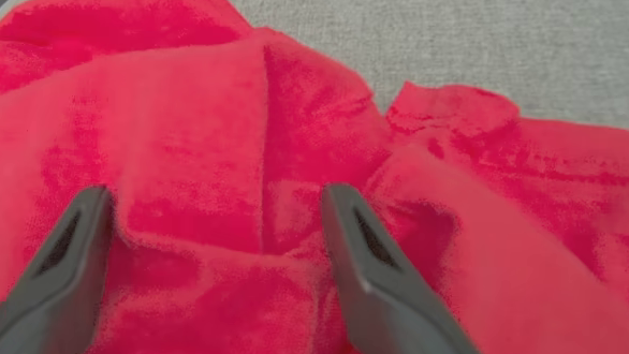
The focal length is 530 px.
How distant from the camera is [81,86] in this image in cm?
12.2

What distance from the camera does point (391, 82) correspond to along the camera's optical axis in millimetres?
182

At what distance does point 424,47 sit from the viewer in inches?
7.49

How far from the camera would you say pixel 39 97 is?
0.403ft

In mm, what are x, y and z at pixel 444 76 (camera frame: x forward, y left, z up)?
(183, -43, 33)

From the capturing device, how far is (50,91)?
12.3 cm

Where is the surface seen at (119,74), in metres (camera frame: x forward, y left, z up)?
(0.122, 0.047, 0.025)

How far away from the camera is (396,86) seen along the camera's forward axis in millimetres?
181

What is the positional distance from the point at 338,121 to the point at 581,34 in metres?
0.106

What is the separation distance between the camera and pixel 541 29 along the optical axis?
0.190 meters

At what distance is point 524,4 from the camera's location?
0.644ft

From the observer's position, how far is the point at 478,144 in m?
0.137

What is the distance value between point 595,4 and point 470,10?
40 mm

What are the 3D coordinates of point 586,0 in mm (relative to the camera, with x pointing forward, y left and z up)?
(194, -93, 61)
